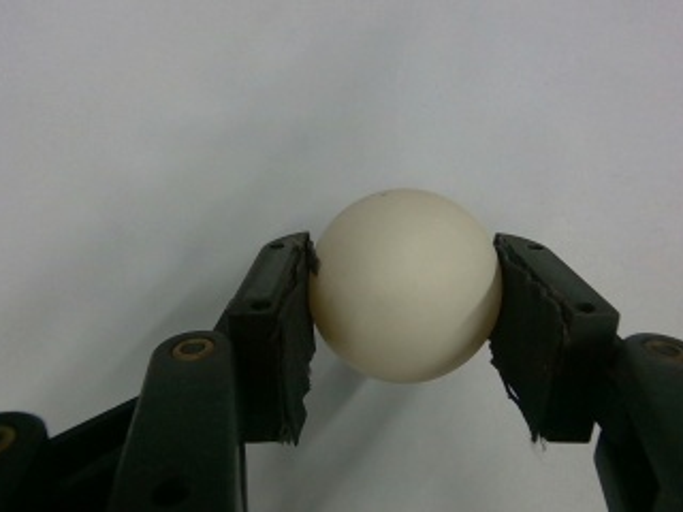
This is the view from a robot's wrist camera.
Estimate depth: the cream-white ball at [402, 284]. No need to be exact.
About 8 cm.
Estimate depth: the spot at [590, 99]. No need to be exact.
About 17 cm.
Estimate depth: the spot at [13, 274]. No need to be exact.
About 15 cm.
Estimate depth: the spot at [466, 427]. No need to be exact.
About 14 cm.
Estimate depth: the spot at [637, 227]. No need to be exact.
About 15 cm.
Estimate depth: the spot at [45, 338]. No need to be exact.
About 14 cm.
